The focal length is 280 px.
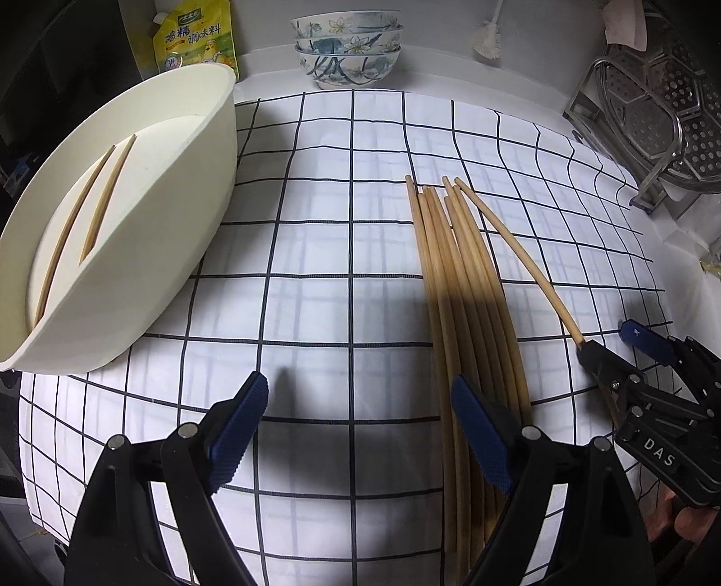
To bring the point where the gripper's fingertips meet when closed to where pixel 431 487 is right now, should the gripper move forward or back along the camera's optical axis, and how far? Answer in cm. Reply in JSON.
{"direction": "back", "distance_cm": 1.9}

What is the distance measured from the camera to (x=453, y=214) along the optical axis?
0.17m

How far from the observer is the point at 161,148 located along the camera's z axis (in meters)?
0.17

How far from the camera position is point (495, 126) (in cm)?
20.3

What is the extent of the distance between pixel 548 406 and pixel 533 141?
246mm

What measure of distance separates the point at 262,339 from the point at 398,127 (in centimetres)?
20.6

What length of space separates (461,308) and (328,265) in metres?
0.08

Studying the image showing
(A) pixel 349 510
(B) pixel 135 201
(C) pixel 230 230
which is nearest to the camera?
(B) pixel 135 201

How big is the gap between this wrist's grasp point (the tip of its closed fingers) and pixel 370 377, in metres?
0.006

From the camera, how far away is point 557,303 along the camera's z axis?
0.15 m

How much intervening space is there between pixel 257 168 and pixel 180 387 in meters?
0.16

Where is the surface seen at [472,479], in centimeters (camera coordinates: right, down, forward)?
(5.7, 8.9, 11.1)

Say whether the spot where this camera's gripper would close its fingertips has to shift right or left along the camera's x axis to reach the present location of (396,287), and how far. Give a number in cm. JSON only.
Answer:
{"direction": "right", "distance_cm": 2.1}

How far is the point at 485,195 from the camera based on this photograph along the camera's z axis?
188 mm

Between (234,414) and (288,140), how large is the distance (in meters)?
0.21

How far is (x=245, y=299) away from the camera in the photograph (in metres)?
0.14

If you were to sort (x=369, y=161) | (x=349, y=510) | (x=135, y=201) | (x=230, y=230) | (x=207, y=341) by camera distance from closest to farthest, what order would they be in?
(x=135, y=201)
(x=349, y=510)
(x=207, y=341)
(x=230, y=230)
(x=369, y=161)

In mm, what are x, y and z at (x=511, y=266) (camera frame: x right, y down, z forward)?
(101, -24, 164)

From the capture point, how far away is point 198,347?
0.435 feet

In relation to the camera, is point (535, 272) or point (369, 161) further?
point (369, 161)

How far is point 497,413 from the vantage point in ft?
0.27

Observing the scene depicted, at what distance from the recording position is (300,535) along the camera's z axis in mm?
98

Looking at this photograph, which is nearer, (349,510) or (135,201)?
(135,201)

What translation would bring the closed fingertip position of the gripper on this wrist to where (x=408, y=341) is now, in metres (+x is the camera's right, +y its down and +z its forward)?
(0.025, -0.014, 0.011)

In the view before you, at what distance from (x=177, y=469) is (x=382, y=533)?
0.340 ft

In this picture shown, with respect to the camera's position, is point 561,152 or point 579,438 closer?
point 579,438

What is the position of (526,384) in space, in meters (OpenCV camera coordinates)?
(0.094, 0.046, 0.130)
